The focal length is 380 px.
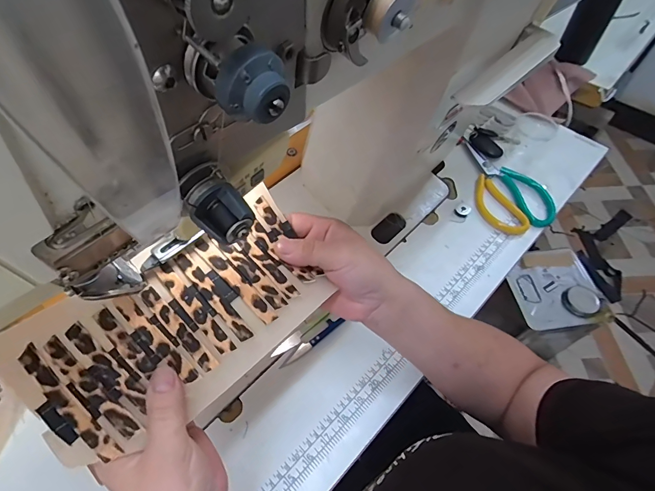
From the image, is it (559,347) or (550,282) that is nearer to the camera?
(550,282)

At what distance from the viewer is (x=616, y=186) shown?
1.50m

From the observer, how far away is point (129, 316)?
253mm

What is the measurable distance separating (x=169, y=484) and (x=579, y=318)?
102.0 cm

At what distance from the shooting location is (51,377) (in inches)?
8.68

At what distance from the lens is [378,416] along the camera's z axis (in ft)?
1.29

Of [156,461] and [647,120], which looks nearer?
[156,461]

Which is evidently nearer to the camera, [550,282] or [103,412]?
[103,412]

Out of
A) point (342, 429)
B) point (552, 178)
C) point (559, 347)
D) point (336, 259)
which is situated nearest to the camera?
point (336, 259)

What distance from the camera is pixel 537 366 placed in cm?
36.4

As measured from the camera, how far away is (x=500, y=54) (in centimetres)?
39.4

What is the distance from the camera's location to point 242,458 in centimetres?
36.9

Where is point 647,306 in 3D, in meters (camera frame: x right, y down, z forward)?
(1.049, 0.200, 1.257)

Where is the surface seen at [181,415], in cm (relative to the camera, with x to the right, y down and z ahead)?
(-9.4, 10.9, 23.9)

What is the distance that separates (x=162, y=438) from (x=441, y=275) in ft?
1.20

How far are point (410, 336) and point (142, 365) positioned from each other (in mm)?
211

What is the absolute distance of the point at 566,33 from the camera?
0.70m

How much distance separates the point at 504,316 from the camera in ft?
3.51

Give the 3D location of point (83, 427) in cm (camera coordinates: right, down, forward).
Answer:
(-14.5, 10.8, 22.0)

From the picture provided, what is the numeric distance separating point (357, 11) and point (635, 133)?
1.98 meters

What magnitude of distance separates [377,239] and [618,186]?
147.8 cm

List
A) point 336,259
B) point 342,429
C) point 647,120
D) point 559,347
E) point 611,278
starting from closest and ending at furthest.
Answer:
1. point 336,259
2. point 342,429
3. point 559,347
4. point 611,278
5. point 647,120

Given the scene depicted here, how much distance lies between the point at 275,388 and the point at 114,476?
196 millimetres
